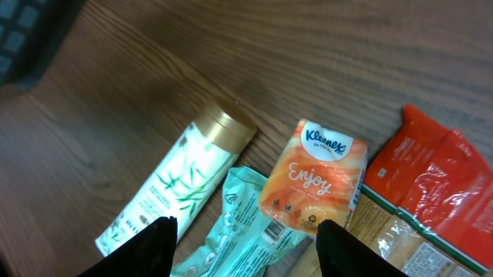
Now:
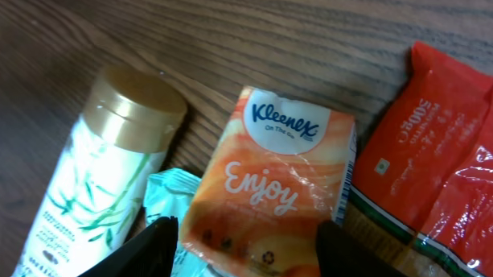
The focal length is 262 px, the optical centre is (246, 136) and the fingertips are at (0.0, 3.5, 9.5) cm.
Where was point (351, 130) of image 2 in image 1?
[365, 150]
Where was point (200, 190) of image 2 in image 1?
[272, 177]
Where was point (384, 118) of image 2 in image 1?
[384, 146]
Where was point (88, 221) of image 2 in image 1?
[184, 195]
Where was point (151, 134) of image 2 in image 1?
[236, 141]
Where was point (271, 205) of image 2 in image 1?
[315, 188]
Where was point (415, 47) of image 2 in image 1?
[405, 107]
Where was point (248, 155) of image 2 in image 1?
[303, 159]
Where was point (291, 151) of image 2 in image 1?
[328, 159]
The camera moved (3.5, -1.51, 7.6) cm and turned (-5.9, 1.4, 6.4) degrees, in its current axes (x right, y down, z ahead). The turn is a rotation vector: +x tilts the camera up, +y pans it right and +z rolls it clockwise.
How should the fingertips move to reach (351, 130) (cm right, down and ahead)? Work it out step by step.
Same point in image 1: (365, 150)
Lens distortion: small
Corrected for the turn = (365, 150) rotated by (5.9, -1.4, -6.4) degrees = (357, 110)
Disparity in y = 110 - 130 = -20 px
Pixels from centre = 110 - 136 = -26 px
Depth = (focal length × move down - pixels from centre × move ahead) / disparity = (262 × (-1.51) - (-26) × 7.6) / (-20) = (-395.62 - (-197.6)) / (-20) = -198.02 / (-20) = 9.9 cm
Right of the camera = (x - centre x) × depth / focal length = (351 - 246) × 9.9 / 262 = 4.0 cm
Down from the camera = (y - centre y) × depth / focal length = (130 - 136) × 9.9 / 262 = -0.2 cm
From the fingertips = (right, down, depth) - fingertips = (4.0, -0.2, 9.9) - (0.0, 3.5, 9.5) = (4.0, -3.7, 0.4) cm
Between the fingers? no
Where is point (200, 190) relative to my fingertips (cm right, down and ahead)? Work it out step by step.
Same point in image 1: (272, 177)
Lens distortion: small
Corrected for the turn = (272, 177) rotated by (5.9, -1.4, -6.4) degrees = (268, 147)
Disparity in x = 268 - 200 = 68 px
Pixels from centre = 268 - 246 = 22 px
Depth = (focal length × move right - pixels from centre × move ahead) / disparity = (262 × 3.5 - 22 × 7.6) / 68 = (917 - 167.2) / 68 = 749.8 / 68 = 11.0 cm
Right of the camera = (x - centre x) × depth / focal length = (200 - 246) × 11.0 / 262 = -1.9 cm
Down from the camera = (y - centre y) × depth / focal length = (190 - 136) × 11.0 / 262 = 2.3 cm
From the fingertips = (right, down, depth) - fingertips = (-1.9, 2.3, 11.0) - (0.0, 3.5, 9.5) = (-1.9, -1.2, 1.5) cm
Between the fingers? no
